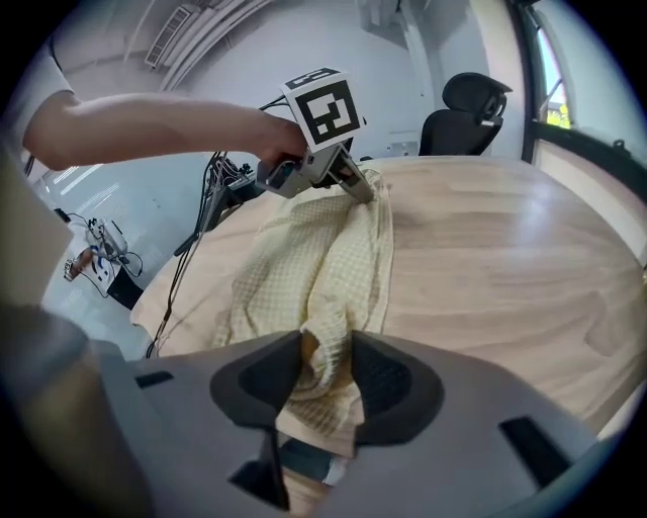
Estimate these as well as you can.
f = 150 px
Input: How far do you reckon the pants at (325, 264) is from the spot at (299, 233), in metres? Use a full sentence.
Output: The estimated distance from the spot at (299, 233) to the pants at (325, 264) is 0.08 m.
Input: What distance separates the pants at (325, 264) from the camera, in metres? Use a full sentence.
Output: The pants at (325, 264) sits 0.16 m from the camera.
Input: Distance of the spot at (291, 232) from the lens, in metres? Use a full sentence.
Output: In this image, the depth of the spot at (291, 232) is roughly 0.23 m.
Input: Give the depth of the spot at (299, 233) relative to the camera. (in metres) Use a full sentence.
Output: Along the camera's viewing axis, the spot at (299, 233) is 0.22 m out.
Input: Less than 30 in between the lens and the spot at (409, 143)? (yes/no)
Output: No
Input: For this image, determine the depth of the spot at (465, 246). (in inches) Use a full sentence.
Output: The camera sees the spot at (465, 246) at a depth of 5 in.
